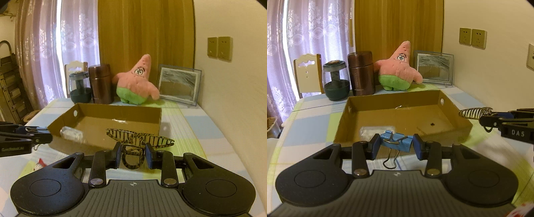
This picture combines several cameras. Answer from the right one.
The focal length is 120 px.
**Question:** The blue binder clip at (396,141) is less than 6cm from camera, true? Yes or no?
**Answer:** No

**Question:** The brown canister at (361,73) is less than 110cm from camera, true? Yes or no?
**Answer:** Yes

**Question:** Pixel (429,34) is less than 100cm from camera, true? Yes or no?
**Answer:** Yes

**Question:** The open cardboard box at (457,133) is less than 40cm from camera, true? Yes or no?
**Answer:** Yes

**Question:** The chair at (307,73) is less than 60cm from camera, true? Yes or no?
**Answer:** No

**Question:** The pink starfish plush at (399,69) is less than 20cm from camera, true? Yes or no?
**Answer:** No

